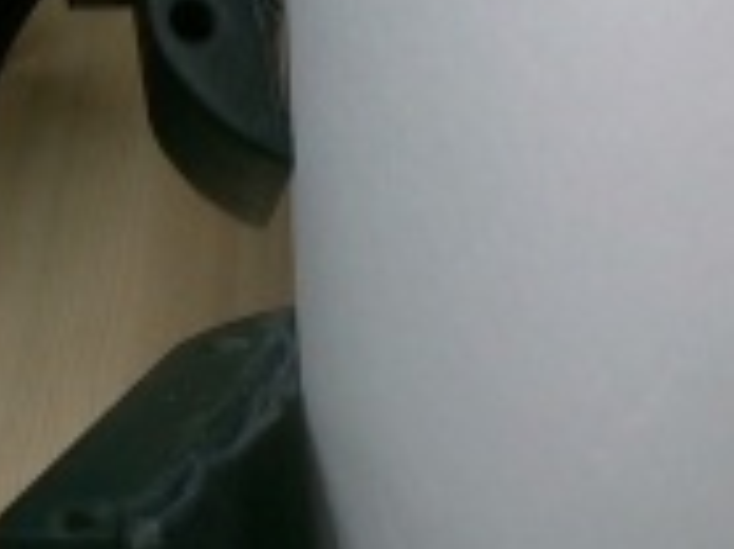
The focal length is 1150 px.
**Question:** How far from the camera would you say the spot at (520,277) is? No need to be exact.
**Answer:** In this image, the depth of the spot at (520,277) is roughly 7 cm.

**Question:** How far from the camera would you say the spot at (182,298) is? No need to be exact.
**Answer:** The depth at the spot at (182,298) is 30 cm.

**Question:** Report the depth difference of the spot at (261,277) with respect to the spot at (493,377). No need to be exact.
**Answer:** The spot at (261,277) is more remote from the camera than the spot at (493,377) by 23 cm.

**Question:** Range to the spot at (488,424)? No need to be exact.
**Answer:** Measured from the camera, the spot at (488,424) is 7 cm away.

**Question:** Is the gap between the camera and the spot at (699,472) smaller than 4 cm?
**Answer:** no

